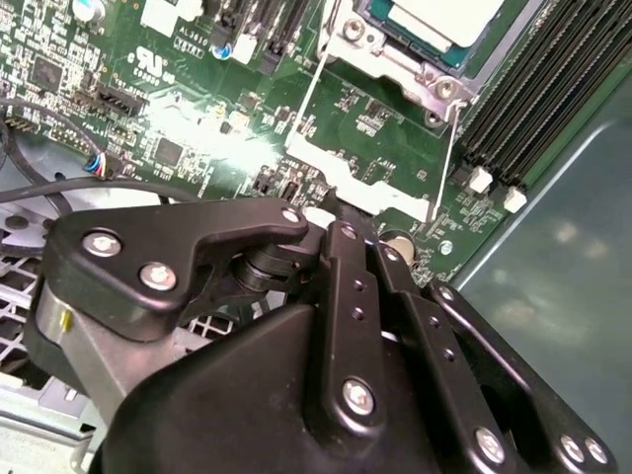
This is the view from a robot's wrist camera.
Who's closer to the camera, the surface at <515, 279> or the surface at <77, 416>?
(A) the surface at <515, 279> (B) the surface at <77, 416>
B
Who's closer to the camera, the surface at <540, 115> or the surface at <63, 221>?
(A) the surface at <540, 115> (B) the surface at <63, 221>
B
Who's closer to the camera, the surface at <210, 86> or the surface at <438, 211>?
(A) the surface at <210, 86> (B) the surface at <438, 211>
A
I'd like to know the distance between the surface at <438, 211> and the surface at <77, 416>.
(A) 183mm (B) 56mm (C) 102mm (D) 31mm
A
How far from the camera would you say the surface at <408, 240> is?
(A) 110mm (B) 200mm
B
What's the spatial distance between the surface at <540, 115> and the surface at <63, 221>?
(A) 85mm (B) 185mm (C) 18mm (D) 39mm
B
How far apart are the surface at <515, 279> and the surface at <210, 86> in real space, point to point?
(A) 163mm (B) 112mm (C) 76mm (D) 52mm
A
